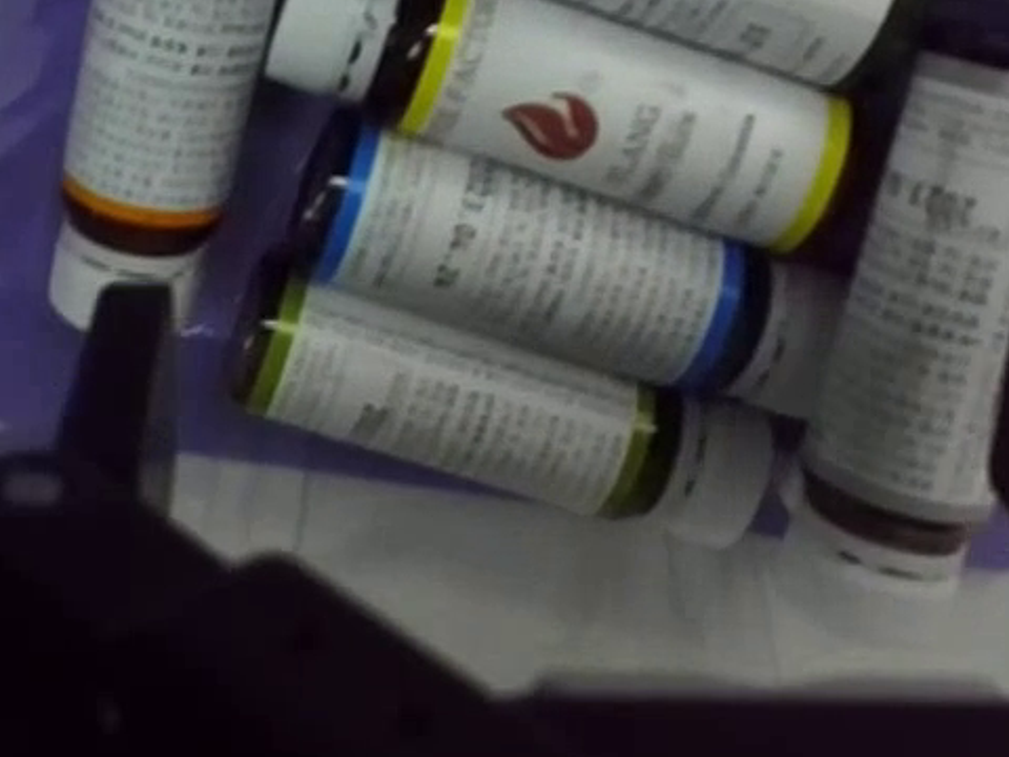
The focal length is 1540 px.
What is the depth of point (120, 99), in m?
0.20
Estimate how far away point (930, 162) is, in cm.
18.6
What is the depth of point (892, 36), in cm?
19.2
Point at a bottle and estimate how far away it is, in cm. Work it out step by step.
Location: (490, 413)
Edges: (239, 326), (762, 495)
Span in pixels = √((762 - 239)² + (495 - 326)²) = 550 px
Real span ≈ 8.1 cm
Depth = focal length · real span / span in pixels = 1540 · 8.1 / 550 = 22.7 cm
